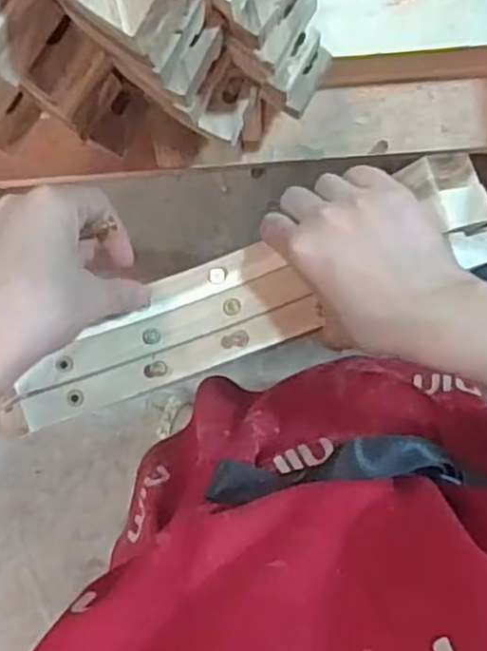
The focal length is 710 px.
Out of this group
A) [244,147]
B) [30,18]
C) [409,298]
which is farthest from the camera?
[244,147]

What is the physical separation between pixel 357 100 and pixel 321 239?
0.185m

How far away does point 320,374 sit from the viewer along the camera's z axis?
549 millimetres

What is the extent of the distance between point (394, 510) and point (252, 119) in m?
0.291

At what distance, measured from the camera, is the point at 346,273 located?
352 millimetres

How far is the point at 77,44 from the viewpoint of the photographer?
352mm

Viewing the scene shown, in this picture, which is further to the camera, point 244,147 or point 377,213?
point 244,147

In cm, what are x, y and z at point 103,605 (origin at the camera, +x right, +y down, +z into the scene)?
(-6.4, 12.7, 31.7)

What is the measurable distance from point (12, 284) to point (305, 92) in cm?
23.0

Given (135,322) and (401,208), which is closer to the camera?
(401,208)

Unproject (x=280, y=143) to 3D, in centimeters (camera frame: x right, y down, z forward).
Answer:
(2.5, -12.7, 50.2)

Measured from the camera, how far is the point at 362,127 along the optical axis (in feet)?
1.638

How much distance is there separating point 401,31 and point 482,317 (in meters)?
0.216

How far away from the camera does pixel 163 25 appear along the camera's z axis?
283mm

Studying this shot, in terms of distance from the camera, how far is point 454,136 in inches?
19.29

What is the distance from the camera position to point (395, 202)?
0.359 metres

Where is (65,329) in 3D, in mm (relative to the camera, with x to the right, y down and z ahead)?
(-79, 2, 311)

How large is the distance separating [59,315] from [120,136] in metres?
0.165

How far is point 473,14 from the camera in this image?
448 millimetres

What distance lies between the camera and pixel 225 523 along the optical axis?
13.71 inches

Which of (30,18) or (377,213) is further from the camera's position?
(377,213)

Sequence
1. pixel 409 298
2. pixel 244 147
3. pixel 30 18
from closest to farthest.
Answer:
pixel 30 18 → pixel 409 298 → pixel 244 147

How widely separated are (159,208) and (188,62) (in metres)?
0.983
